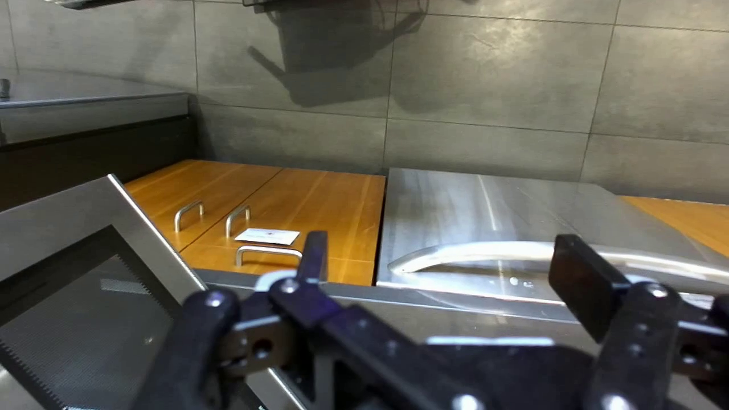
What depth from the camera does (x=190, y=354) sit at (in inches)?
3.47

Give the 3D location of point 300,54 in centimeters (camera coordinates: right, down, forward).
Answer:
(-19.5, -46.3, 127.4)

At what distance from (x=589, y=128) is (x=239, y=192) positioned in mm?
1043

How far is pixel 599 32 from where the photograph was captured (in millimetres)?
1194

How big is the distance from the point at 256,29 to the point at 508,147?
85.3 centimetres

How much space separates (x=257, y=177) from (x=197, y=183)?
0.511 feet

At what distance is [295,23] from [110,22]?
583 millimetres

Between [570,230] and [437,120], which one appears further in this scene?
[437,120]

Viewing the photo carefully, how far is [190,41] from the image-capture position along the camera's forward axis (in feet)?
4.229

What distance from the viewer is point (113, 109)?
99.1 cm

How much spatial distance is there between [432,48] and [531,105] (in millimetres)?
346

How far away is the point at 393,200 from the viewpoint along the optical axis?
0.937m

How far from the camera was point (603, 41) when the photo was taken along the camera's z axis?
1.202 m

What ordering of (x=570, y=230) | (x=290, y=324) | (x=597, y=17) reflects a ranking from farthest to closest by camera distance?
(x=597, y=17), (x=570, y=230), (x=290, y=324)

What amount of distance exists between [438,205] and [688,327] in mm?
811

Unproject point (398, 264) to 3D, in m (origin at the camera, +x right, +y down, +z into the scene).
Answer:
(0.046, 0.082, 0.583)

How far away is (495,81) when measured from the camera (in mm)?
1255

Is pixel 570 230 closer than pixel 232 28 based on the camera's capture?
Yes

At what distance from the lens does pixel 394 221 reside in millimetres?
796

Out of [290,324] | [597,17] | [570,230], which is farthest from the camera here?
[597,17]

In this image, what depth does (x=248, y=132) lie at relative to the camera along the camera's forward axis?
136.6 cm

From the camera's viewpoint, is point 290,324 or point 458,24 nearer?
point 290,324

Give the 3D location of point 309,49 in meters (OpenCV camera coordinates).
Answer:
(-0.168, -0.476, 1.267)
